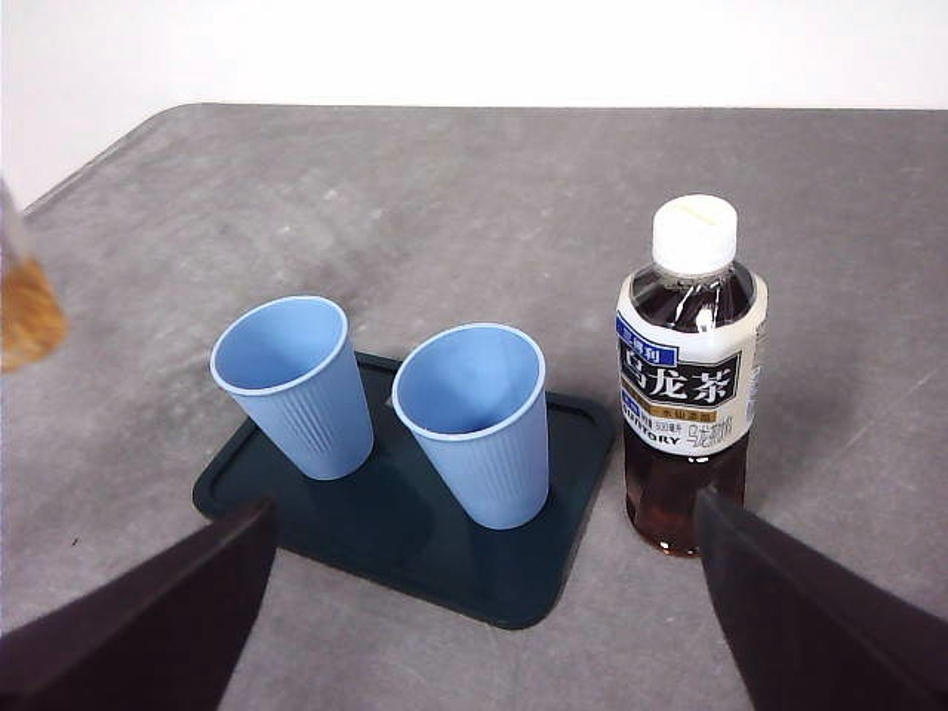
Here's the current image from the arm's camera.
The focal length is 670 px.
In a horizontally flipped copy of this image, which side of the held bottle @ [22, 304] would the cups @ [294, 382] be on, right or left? left
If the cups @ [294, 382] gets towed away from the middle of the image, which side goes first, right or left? left
